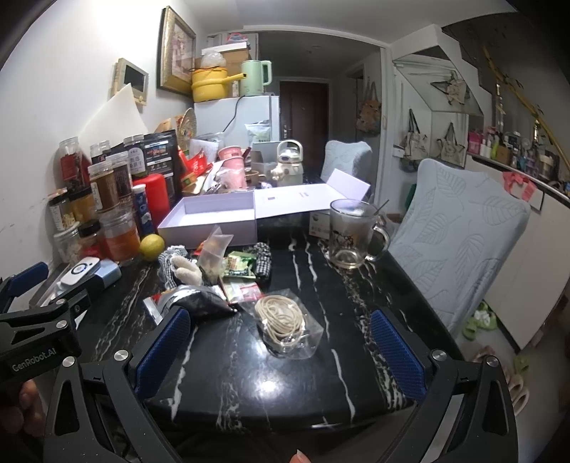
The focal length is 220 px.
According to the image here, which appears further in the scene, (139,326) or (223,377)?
(139,326)

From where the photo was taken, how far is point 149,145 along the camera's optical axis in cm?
51.5

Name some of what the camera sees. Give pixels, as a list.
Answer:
- glass mug [350,235]

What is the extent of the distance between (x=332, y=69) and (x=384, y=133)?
186.2cm

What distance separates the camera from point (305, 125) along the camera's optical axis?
368.2 cm

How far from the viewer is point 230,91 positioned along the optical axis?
1.135 m

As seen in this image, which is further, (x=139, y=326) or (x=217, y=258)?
(x=217, y=258)

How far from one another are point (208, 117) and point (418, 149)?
1988 mm

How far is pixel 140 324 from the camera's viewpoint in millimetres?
266

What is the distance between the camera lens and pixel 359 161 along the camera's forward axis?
0.693 meters

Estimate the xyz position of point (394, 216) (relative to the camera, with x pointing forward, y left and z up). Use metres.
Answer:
(2.187, -1.258, 0.290)

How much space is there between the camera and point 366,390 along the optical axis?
0.188 m

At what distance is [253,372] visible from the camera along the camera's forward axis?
8.60 inches

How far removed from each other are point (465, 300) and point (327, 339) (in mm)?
415

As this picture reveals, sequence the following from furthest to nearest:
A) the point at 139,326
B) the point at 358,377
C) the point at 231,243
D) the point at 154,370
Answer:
the point at 231,243 > the point at 139,326 > the point at 358,377 > the point at 154,370

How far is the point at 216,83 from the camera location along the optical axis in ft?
3.204

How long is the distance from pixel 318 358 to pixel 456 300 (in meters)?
0.437

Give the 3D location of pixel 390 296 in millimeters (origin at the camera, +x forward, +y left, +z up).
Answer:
(322, -182, -88)
